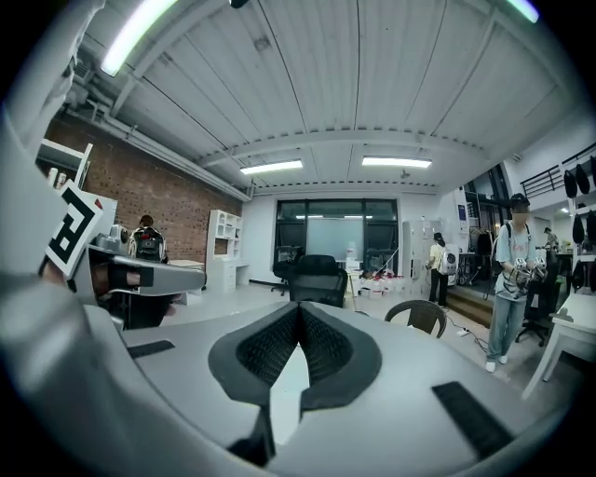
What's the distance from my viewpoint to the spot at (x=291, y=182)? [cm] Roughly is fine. That's 376 centimeters.
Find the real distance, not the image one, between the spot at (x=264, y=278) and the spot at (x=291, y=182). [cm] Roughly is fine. Somewhere around 274 centimeters.
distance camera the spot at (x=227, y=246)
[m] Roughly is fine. Roughly 3.55 meters.
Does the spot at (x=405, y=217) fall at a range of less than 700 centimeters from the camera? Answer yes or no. Yes
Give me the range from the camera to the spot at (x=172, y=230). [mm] Estimated at 2198 millimeters.
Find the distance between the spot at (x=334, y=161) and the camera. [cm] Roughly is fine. It's roughly 269 centimeters from the lens.
